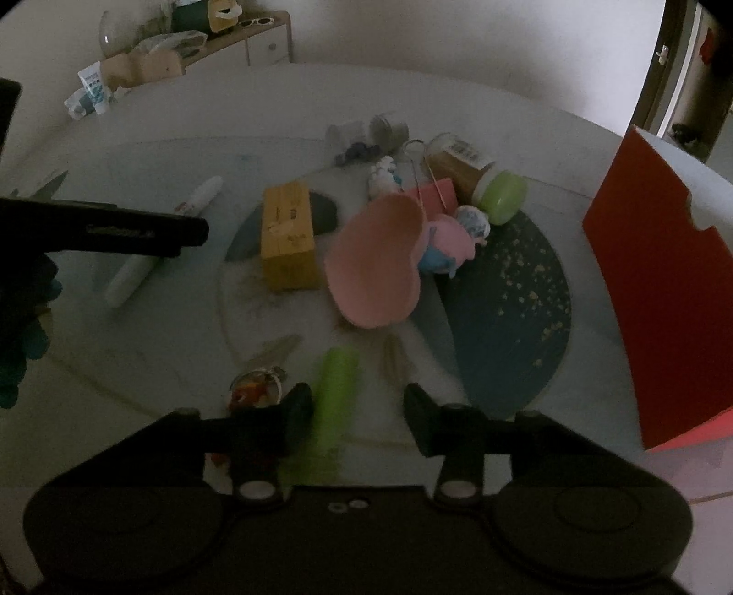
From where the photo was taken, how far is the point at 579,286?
21.9 centimetres

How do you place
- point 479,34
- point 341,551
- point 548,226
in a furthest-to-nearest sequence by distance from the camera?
1. point 479,34
2. point 548,226
3. point 341,551

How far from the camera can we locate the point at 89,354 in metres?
0.18

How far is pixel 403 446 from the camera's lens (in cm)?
15.9

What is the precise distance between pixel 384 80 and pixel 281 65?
0.22 m

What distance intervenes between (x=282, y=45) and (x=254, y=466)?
1310 millimetres

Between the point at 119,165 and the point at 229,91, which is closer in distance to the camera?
the point at 119,165

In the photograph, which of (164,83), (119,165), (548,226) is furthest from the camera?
(164,83)

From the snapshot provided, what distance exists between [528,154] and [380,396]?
12.91 inches

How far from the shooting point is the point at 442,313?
0.666ft

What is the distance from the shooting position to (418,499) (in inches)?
2.11

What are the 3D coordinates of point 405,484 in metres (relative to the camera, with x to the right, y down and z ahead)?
(0.022, 0.082, 0.148)

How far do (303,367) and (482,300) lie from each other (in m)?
0.12

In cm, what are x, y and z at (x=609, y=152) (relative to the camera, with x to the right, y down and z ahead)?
(37.3, -24.1, 36.5)

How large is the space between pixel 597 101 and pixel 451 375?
1315mm

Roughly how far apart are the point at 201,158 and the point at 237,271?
0.616 feet

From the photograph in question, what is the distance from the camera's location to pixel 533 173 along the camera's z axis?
30.2cm

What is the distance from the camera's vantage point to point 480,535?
44 millimetres

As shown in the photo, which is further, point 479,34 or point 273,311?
point 479,34

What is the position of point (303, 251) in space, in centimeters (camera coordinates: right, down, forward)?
(-3.2, -3.5, 18.7)

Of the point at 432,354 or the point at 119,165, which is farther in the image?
the point at 119,165

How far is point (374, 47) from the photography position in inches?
36.43

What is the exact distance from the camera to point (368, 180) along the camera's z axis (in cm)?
27.8
